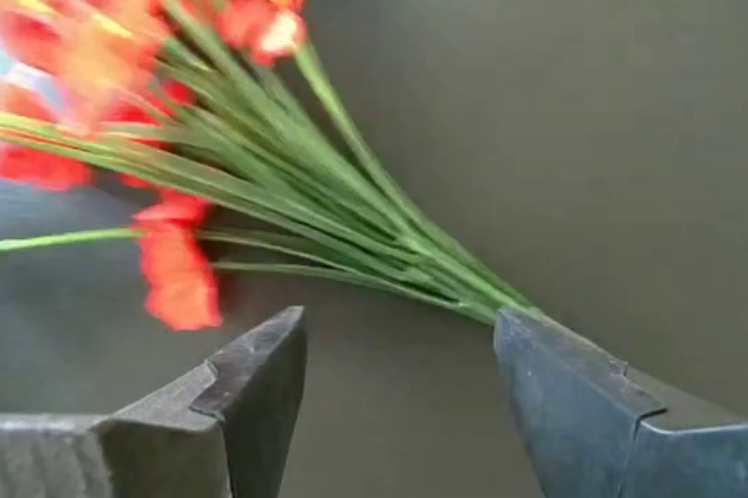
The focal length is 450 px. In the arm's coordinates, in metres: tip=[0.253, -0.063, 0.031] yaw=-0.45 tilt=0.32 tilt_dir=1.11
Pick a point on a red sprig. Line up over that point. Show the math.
Red sprig: at (266, 180)
Where the gripper would land: (396, 306)
Error right in the image ≈ -0.041 m
Error up in the image ≈ 0.040 m
Image right, in the arm's axes = (cos(yaw), sin(yaw)) = (cos(-0.45), sin(-0.45)) = (0.900, -0.435)
Image up, in the arm's axes = (-sin(yaw), cos(yaw)) = (0.435, 0.900)
Move = error right × image right + error up × image up = -0.041 × (0.900, -0.435) + 0.040 × (0.435, 0.900) = (-0.020, 0.054) m
New position = tip + move = (0.253, -0.063) + (-0.020, 0.054) = (0.233, -0.009) m
Distance to move = √((-0.020)² + 0.054²) = 0.058 m
Lined up already (within 0.02 m)? 0.058 ≥ 0.02, so no
